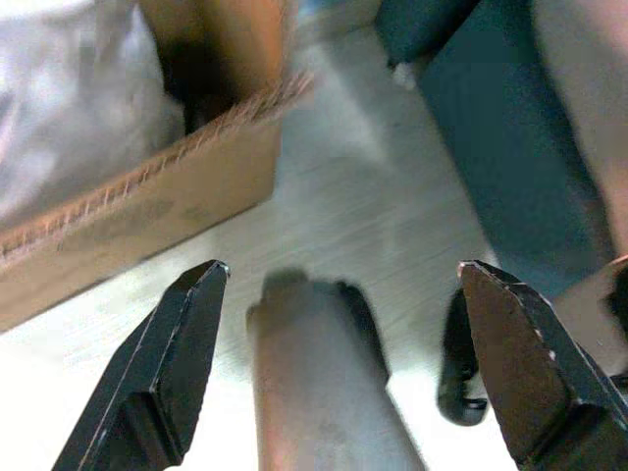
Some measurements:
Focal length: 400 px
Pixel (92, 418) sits 6.2 centimeters from the camera.
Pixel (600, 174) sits 37.7 centimeters from the camera.
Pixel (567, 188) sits 41.7 centimeters from the camera.
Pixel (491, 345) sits 9.3 centimeters from the camera.
